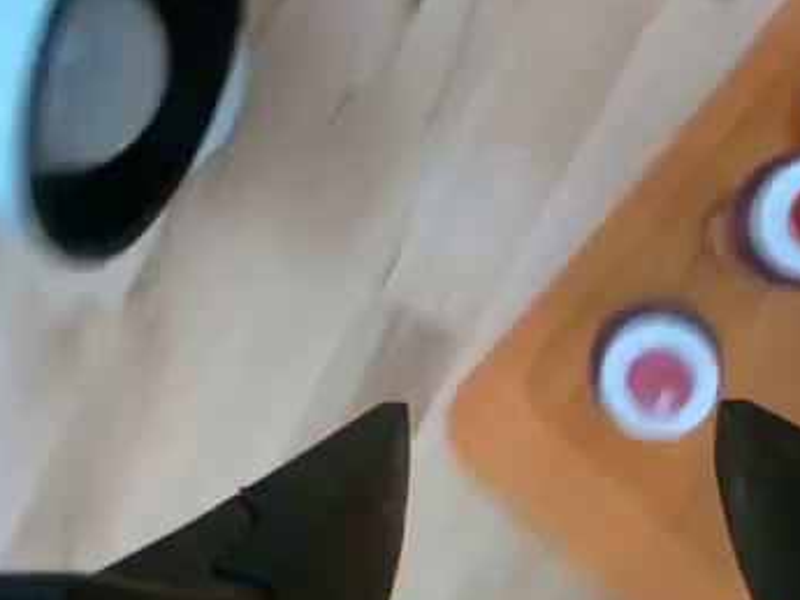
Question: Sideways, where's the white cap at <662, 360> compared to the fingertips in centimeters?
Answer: That's 2.6 cm right.

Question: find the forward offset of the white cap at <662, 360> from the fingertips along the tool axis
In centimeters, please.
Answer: The white cap at <662, 360> is 5.6 cm ahead.

